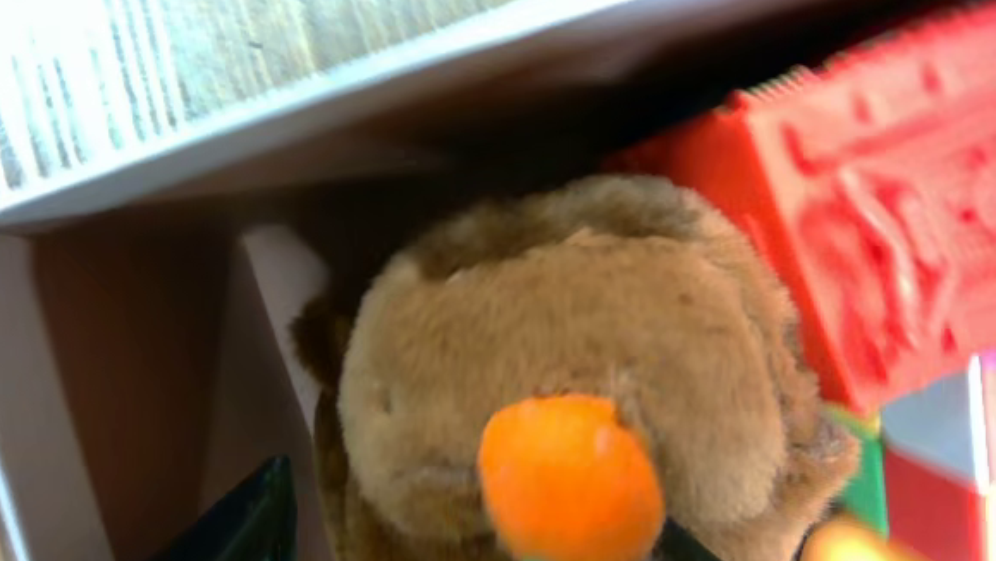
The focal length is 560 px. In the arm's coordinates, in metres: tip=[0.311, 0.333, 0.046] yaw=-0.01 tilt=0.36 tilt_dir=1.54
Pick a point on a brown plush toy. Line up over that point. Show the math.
Brown plush toy: pixel (592, 289)
Where the gripper would land: (439, 483)
Gap right in the image: about 0.021 m
Gap up in the image: about 0.035 m
Image right, in the arm's axes = (cos(yaw), sin(yaw)) = (cos(-0.01), sin(-0.01)) = (1.000, -0.010)
Image up, in the arm's axes = (-sin(yaw), cos(yaw)) = (0.010, 1.000)
Move = gap right * image right + gap up * image up = 0.021 * (1.000, -0.010) + 0.035 * (0.010, 1.000) = (0.021, 0.035) m
Goal = tip + move = (0.311, 0.333) + (0.021, 0.035) = (0.332, 0.368) m
Length of the move = sqrt(0.021^2 + 0.035^2) = 0.041 m
Lined up before the move (within 0.02 m)? 0.041 >= 0.02, so no
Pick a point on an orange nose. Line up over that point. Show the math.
Orange nose: pixel (573, 496)
Where the gripper would land: (439, 483)
Gap right in the image: about 0.016 m
Gap up in the image: about 0.011 m, ignoring height (the point only appears below the landing spot because of the viewpoint)
Image right, in the arm's axes = (cos(yaw), sin(yaw)) = (cos(-0.01), sin(-0.01)) = (1.000, -0.010)
Image up, in the arm's axes = (-sin(yaw), cos(yaw)) = (0.010, 1.000)
Move = gap right * image right + gap up * image up = 0.016 * (1.000, -0.010) + 0.011 * (0.010, 1.000) = (0.016, 0.011) m
Goal = tip + move = (0.311, 0.333) + (0.016, 0.011) = (0.327, 0.344) m
Length of the move = sqrt(0.016^2 + 0.011^2) = 0.019 m
Lined up before the move (within 0.02 m)? 0.019 < 0.02, so yes
